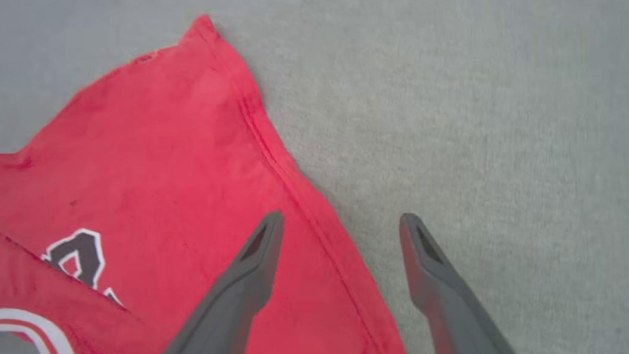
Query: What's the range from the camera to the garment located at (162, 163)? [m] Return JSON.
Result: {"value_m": 0.23}
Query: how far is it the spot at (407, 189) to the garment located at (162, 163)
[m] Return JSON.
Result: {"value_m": 0.18}
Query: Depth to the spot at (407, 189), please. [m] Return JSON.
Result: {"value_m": 0.19}
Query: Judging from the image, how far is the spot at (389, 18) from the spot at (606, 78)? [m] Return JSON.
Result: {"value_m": 0.18}
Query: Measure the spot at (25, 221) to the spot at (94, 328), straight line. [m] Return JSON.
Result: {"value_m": 0.10}
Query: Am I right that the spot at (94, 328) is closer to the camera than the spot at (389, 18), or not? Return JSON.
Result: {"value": true}
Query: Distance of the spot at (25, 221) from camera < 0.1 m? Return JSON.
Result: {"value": false}
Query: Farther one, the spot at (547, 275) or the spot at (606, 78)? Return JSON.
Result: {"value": "spot at (606, 78)"}
